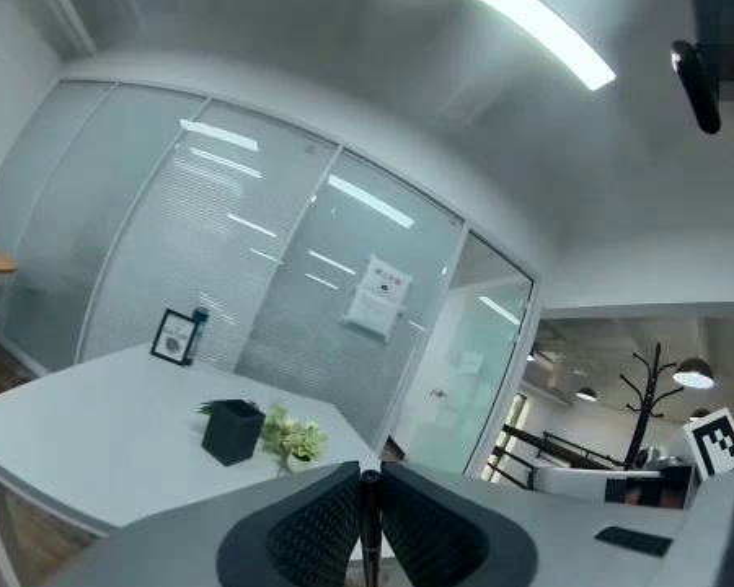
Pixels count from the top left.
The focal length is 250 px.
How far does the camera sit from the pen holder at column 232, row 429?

0.417m

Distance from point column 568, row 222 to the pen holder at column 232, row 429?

3.361m

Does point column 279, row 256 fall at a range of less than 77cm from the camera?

no

